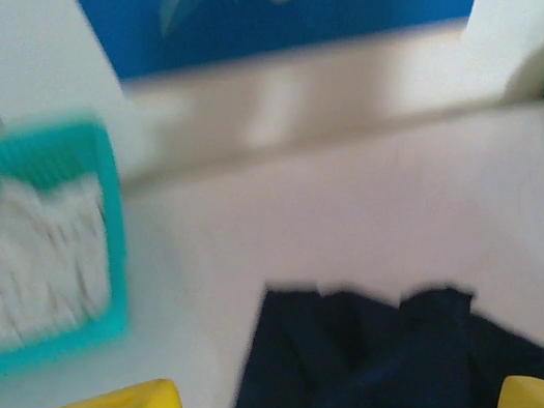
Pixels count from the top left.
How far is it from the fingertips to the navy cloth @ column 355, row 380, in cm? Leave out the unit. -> 31.4
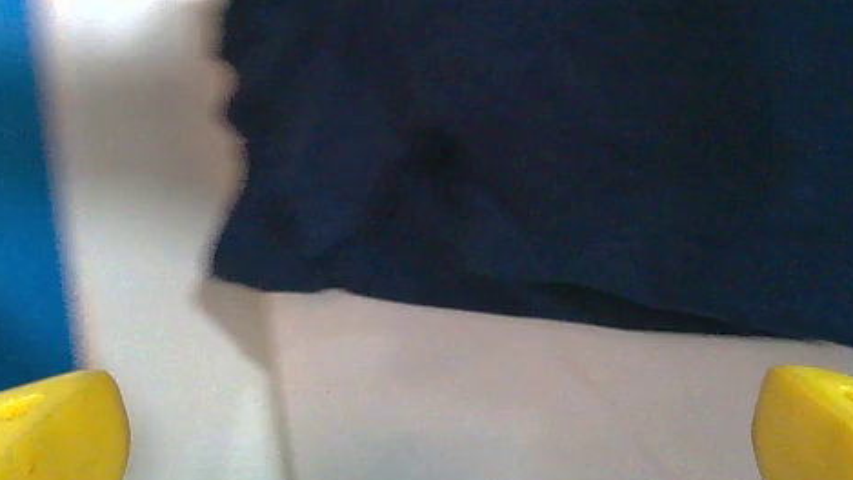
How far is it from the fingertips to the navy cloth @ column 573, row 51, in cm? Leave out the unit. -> 21.1
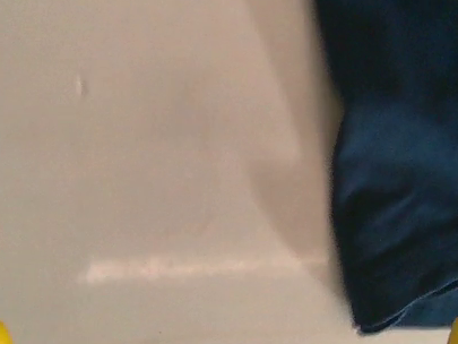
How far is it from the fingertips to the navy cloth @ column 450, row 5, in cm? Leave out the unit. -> 15.7
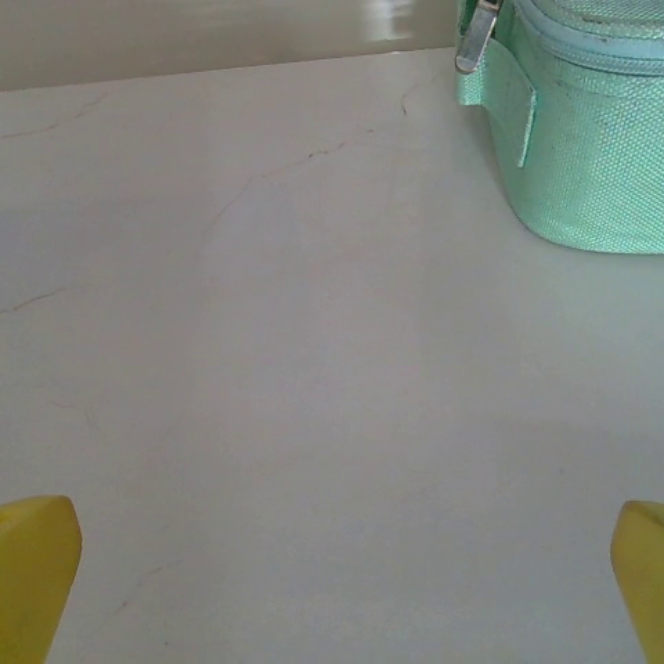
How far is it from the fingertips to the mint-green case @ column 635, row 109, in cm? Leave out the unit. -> 16.8
